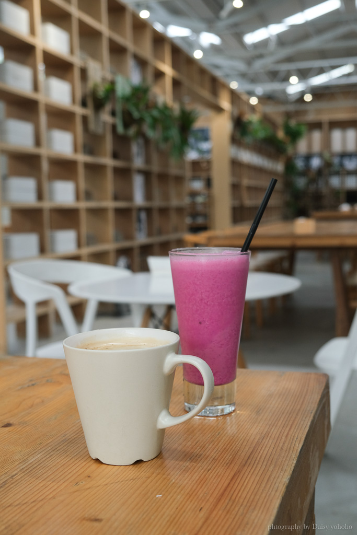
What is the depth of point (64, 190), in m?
3.879
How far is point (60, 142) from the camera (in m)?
3.846
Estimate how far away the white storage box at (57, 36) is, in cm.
375.4
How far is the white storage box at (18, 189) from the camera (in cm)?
345.9
